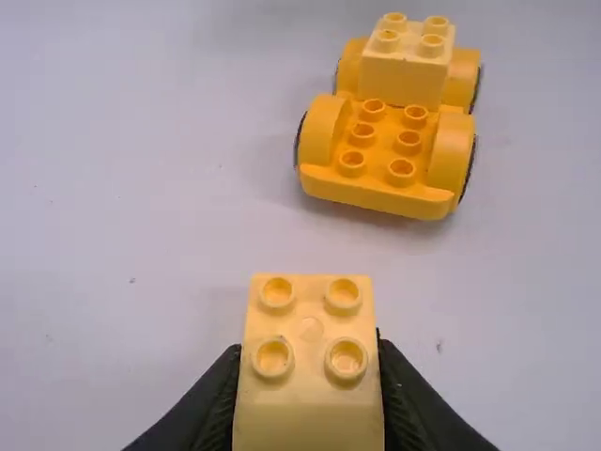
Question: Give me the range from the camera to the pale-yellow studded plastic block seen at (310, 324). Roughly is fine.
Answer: About 9 centimeters

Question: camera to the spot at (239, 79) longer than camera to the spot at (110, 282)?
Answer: Yes

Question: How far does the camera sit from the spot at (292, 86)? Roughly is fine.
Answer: About 20 centimeters

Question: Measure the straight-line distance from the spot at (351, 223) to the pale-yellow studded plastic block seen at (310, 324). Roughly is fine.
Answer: About 5 centimeters

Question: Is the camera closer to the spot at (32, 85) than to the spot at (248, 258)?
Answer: No

